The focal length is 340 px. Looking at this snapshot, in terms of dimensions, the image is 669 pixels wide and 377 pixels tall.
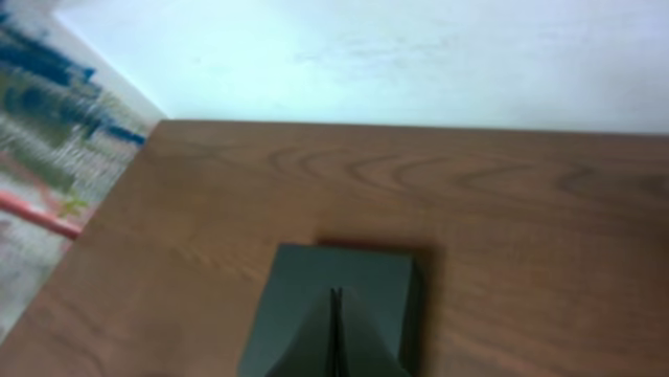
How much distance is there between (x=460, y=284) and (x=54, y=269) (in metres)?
0.98

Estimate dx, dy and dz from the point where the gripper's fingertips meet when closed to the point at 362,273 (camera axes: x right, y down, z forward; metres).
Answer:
(0.039, 0.075, 0.336)

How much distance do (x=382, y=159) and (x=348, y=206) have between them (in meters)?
0.11

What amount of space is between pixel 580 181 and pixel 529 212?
80 millimetres

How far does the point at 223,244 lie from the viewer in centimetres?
66.9

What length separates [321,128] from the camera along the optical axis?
73.4 centimetres

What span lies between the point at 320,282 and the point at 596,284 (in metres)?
0.33

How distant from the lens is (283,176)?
0.70 metres

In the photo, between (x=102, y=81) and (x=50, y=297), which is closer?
(x=50, y=297)

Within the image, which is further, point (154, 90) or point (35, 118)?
point (154, 90)

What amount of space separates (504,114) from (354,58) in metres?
0.27

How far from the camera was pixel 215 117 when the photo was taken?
38.02 inches

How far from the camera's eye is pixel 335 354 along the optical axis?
0.06 meters

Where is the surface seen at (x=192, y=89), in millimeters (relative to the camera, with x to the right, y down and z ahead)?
(-365, -256, 890)

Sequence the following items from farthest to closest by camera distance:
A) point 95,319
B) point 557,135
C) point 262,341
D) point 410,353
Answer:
point 95,319, point 557,135, point 262,341, point 410,353

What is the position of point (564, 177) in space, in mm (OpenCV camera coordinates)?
(328, -13, 473)

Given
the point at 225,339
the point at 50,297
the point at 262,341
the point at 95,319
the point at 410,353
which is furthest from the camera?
the point at 50,297

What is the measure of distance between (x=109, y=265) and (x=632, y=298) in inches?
37.12

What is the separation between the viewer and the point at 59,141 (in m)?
0.87

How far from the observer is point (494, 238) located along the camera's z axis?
0.47 metres

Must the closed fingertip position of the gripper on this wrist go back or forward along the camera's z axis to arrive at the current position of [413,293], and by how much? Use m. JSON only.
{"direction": "forward", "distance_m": 0.321}

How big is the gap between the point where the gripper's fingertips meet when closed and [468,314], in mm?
403

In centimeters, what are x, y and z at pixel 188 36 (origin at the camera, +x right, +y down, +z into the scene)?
(-30.3, -32.0, 71.6)

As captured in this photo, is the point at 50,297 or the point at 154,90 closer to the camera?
the point at 50,297

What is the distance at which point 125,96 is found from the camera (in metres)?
0.99

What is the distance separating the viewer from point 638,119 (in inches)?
18.53

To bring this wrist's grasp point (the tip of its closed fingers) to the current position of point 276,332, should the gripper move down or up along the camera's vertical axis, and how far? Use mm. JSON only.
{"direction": "down", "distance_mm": 153}
